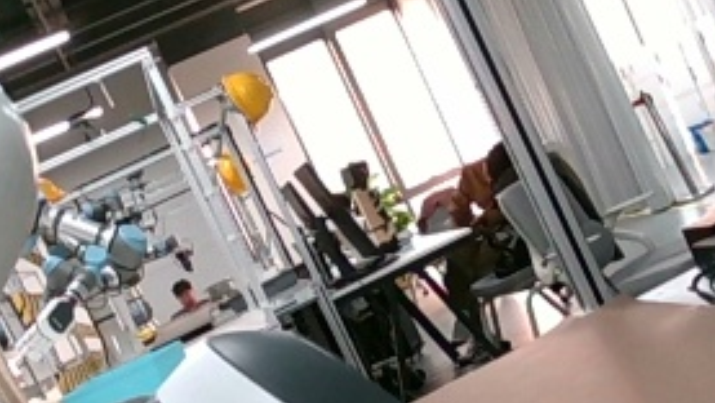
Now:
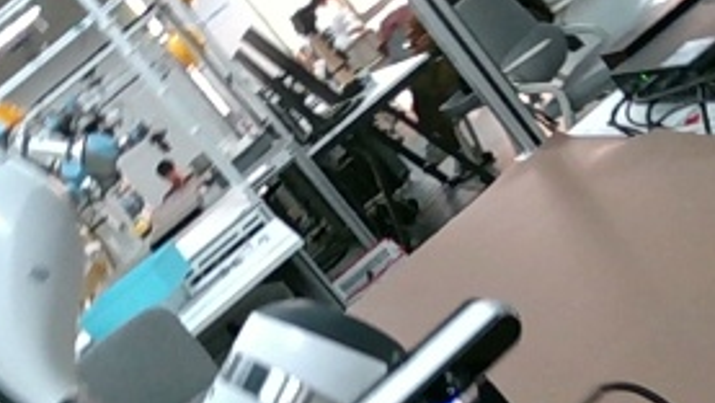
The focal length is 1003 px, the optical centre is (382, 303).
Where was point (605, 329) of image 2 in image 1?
out of view
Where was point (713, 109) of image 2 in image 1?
out of view
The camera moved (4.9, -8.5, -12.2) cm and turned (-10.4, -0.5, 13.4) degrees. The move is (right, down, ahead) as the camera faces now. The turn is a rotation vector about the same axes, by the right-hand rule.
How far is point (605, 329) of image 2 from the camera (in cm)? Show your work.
Match in image 1: out of view, so can't triangulate
Depth by eye ≈ 88.1 cm
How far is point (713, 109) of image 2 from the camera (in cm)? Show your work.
Match in image 1: out of view, so can't triangulate
Depth by eye ≈ 117.1 cm
